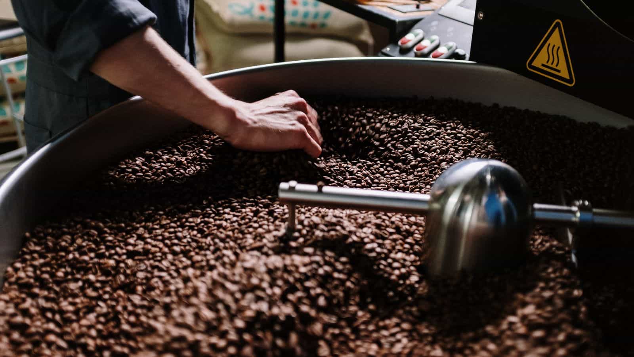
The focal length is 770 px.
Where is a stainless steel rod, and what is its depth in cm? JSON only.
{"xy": [354, 198], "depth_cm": 97.3}
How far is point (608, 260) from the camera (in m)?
0.999
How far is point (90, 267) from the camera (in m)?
1.019
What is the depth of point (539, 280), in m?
0.926
